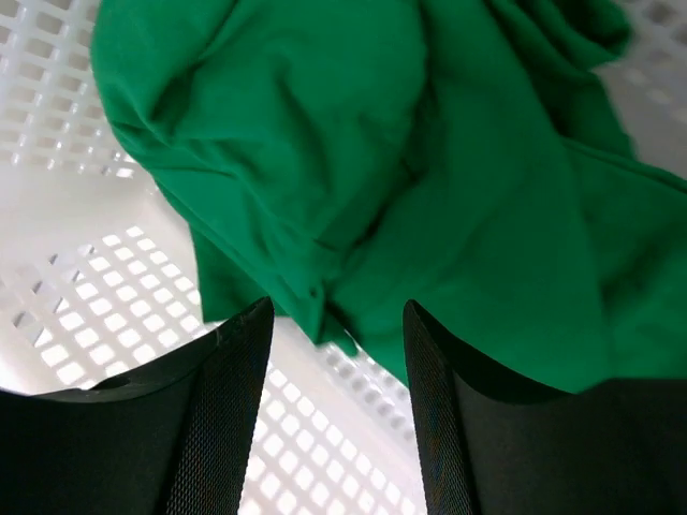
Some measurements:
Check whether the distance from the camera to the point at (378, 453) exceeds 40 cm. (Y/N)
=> N
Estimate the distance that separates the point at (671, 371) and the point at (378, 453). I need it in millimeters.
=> About 130 mm, straight-line.
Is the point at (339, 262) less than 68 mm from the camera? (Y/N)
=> N
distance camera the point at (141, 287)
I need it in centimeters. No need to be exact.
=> The depth is 20 cm.
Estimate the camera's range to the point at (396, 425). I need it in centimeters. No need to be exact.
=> 21 cm from the camera.
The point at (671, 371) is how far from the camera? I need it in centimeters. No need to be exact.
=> Around 16 cm.
